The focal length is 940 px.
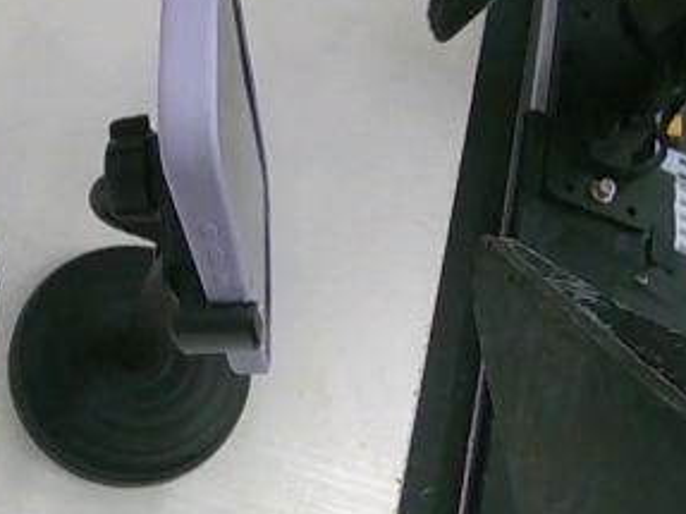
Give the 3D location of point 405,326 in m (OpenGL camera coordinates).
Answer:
(0.031, -0.035, -0.501)

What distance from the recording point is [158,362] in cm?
43.2

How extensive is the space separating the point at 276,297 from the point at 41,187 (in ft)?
0.429

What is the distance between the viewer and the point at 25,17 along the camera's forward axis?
0.493 m

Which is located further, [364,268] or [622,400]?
[364,268]

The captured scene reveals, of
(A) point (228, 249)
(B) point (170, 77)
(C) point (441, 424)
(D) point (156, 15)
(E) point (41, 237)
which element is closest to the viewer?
(B) point (170, 77)

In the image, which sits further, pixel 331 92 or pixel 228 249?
pixel 331 92

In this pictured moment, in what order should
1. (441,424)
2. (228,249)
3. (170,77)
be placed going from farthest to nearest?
(441,424) → (228,249) → (170,77)

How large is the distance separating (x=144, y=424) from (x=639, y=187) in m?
0.331

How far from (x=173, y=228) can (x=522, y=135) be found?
367 mm

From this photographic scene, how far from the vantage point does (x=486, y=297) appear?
0.149 metres

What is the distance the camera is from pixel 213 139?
0.615ft

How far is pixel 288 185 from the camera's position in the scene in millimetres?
509

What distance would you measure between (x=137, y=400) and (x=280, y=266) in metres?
0.107

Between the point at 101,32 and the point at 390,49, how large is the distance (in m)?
0.177

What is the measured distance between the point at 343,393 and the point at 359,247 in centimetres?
8.1

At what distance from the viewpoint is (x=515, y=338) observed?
13.4 cm

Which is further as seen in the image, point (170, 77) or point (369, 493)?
point (369, 493)

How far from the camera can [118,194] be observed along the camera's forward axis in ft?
0.845

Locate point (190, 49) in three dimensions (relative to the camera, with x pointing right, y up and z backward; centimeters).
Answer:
(-3.1, 4.2, -18.7)

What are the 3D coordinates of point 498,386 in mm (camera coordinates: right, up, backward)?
(22, -19, -144)

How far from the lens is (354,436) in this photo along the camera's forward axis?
468 millimetres

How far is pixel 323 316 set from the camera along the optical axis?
19.15 inches
